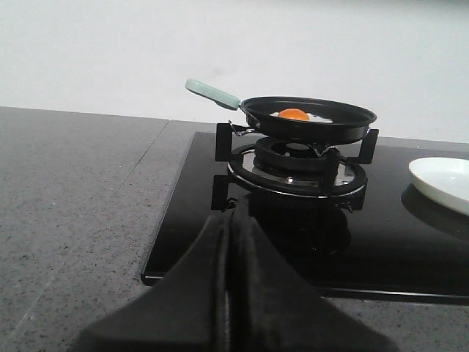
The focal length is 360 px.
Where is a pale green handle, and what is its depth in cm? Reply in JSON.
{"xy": [211, 91], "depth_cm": 37.9}
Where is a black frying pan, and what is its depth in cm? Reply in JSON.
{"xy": [314, 132], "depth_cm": 38.0}
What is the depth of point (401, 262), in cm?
29.4
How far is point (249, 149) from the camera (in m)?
0.50
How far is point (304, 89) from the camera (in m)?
0.72
